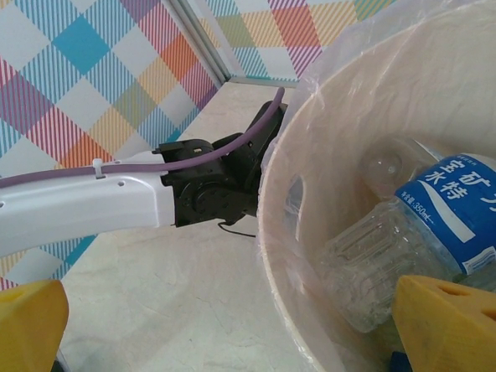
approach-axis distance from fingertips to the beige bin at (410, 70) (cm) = 18.5
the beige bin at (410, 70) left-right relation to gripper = right
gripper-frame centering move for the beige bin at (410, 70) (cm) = 13.7 right, 3.3 up
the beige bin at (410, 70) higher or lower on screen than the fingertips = higher
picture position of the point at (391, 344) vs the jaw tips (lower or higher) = lower
